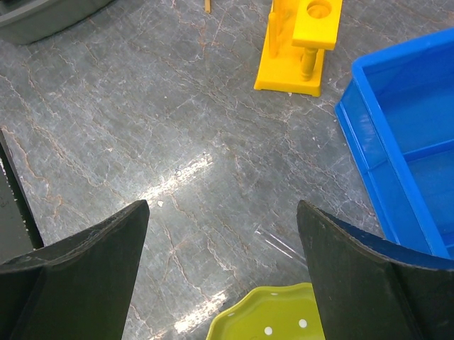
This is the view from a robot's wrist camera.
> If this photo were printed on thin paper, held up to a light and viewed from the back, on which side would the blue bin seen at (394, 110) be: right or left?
Left
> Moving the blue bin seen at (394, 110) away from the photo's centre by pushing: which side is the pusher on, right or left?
Left
